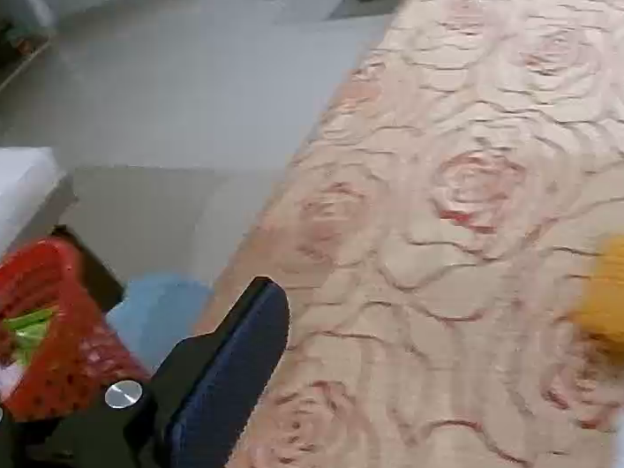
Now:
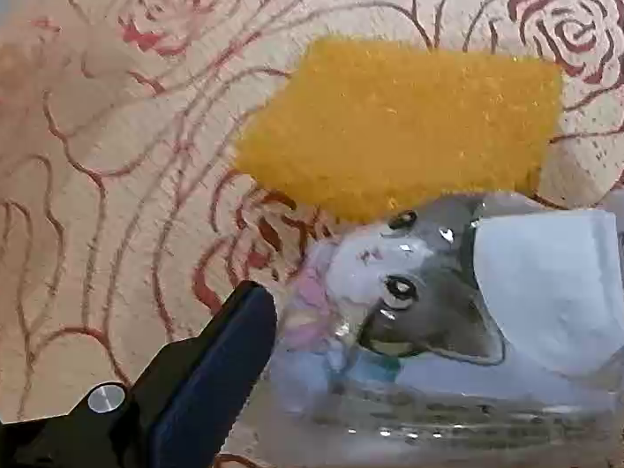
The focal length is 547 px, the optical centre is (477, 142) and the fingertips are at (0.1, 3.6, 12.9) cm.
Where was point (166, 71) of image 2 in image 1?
[486, 244]
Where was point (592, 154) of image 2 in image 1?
out of view
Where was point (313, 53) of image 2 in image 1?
[606, 240]
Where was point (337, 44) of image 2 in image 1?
[622, 235]
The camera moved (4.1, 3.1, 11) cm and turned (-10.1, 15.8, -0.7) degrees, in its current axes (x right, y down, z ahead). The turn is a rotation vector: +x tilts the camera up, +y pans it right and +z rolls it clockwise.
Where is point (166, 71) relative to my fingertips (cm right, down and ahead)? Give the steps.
Match in image 1: (486, 244)
Lens distortion: too large to triangulate
Depth ≈ 18.3 cm
Right of the camera ≈ -11.9 cm
Down from the camera ≈ -2.7 cm
Offset = (right, down, depth) - fingertips = (-11.9, -2.7, 18.3) - (0.1, 3.6, 12.9) = (-12.0, -6.3, 5.4) cm
Between the fingers? no
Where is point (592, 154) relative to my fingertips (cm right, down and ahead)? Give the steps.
Match in image 1: out of view, so can't triangulate
Depth ≈ 15.7 cm
Right of the camera = (x - centre x) * depth / focal length = (592 - 477) * 15.7 / 547 = 3.3 cm
Down from the camera = (y - centre y) * depth / focal length = (154 - 142) * 15.7 / 547 = 0.3 cm
Offset = (right, down, depth) - fingertips = (3.3, 0.3, 15.7) - (0.1, 3.6, 12.9) = (3.2, -3.3, 2.8) cm
Between the fingers? no
